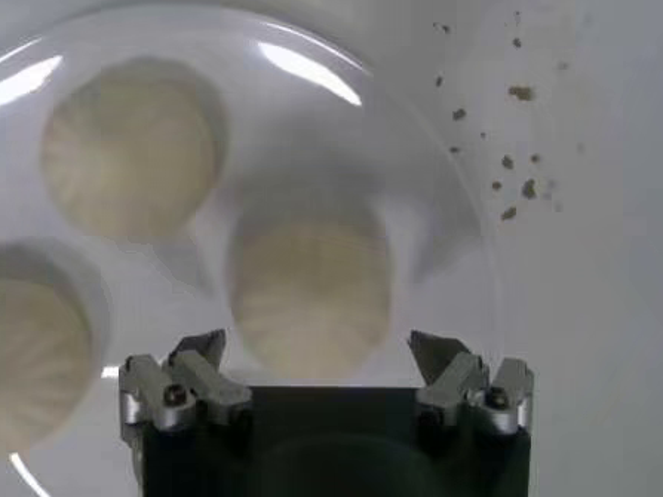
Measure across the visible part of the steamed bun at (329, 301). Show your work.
Actual span: about 8.4 cm
Edge pixels: (232, 301), (389, 301)
Span in the image = 389 - 232 = 157 px
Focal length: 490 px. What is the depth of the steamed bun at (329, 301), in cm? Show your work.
Distance from the camera = focal length * actual span / span in the image = 490 * 8.4 / 157 = 26.2 cm
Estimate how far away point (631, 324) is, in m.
0.28
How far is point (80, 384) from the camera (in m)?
0.23
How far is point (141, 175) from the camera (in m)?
0.25
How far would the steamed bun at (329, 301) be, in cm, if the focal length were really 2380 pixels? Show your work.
Distance from the camera = focal length * actual span / span in the image = 2380 * 8.4 / 157 = 127.3 cm
